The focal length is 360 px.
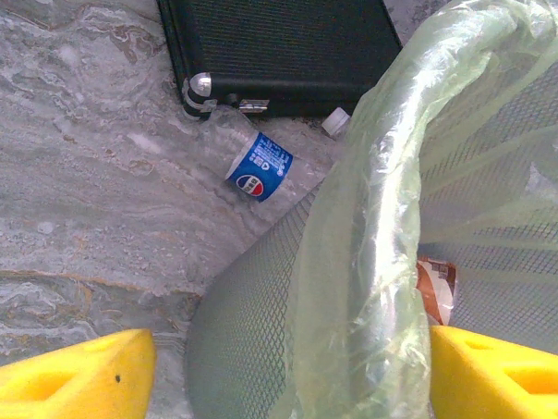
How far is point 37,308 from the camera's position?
0.271 metres

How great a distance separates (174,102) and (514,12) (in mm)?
324

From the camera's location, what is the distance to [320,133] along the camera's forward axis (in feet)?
1.473

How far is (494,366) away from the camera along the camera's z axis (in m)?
0.067

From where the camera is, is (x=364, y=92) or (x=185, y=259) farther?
(x=364, y=92)

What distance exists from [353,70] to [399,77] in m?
0.361

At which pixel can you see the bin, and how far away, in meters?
(369, 266), 0.066 meters

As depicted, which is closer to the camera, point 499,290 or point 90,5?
point 499,290

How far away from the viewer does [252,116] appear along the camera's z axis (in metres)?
0.394

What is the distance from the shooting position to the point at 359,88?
41.7 centimetres

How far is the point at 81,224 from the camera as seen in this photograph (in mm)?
303

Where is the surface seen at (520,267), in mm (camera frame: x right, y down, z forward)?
(166, 40, 245)

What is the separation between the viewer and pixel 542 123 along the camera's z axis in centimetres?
17.8

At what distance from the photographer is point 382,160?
7.2 centimetres

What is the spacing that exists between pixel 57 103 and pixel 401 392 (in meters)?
0.368

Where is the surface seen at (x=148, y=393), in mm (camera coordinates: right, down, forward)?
(-33, 46, 90)

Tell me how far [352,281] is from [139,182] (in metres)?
0.304

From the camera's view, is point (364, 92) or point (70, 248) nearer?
point (70, 248)
